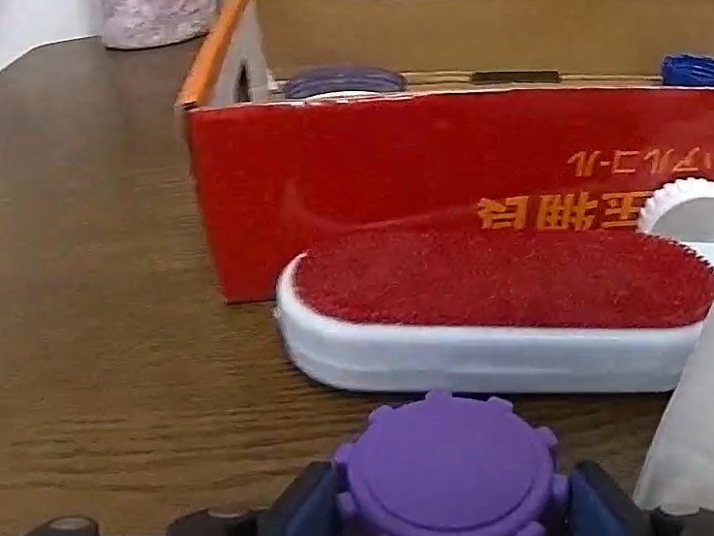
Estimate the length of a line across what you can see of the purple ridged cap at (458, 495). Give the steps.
Real size ≈ 4.5 cm
Opposite edges: (344, 526), (554, 470)
Size in the image = √((554 − 344)² + (526 − 470)²) = 217 px
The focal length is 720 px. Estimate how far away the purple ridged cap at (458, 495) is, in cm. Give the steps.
Distance = focal length × real size / size in the image = 720 × 4.5 / 217 = 14.9 cm
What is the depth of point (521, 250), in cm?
21.8
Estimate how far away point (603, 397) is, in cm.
20.6
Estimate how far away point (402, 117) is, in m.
0.212
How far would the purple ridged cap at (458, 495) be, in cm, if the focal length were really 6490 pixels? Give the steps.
Distance = focal length × real size / size in the image = 6490 × 4.5 / 217 = 134.6 cm
